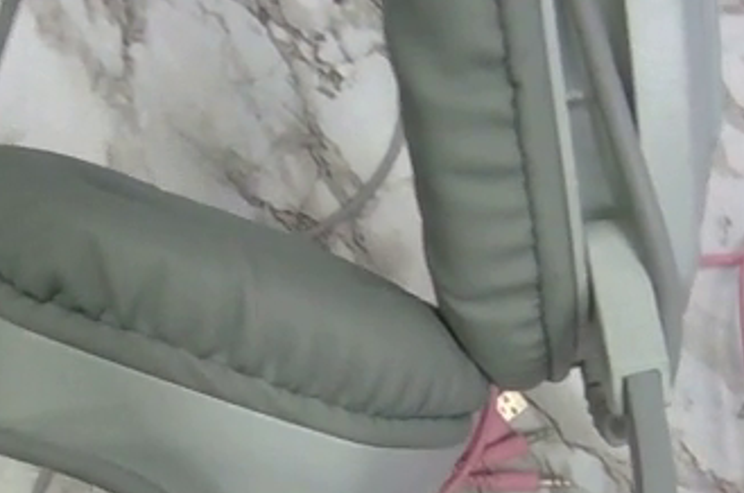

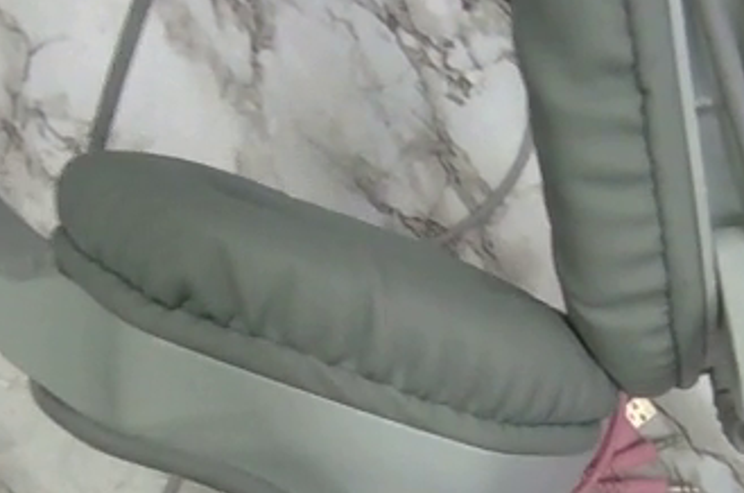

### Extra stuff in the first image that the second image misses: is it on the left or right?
Right.

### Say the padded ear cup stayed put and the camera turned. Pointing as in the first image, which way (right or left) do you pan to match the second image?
Left.

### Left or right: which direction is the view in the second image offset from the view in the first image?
Left.

